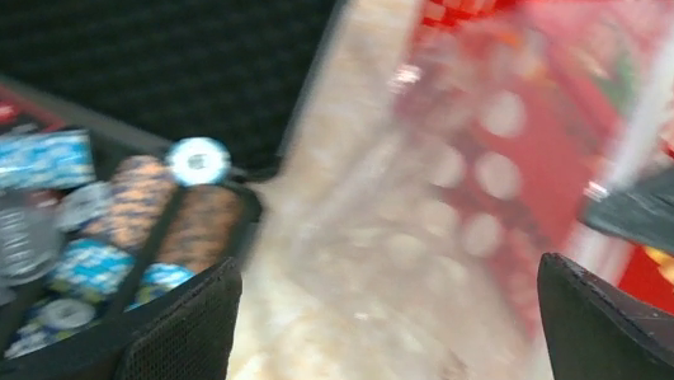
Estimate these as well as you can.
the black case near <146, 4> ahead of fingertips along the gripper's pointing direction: 30.5 cm
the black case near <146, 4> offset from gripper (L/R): left by 19.1 cm
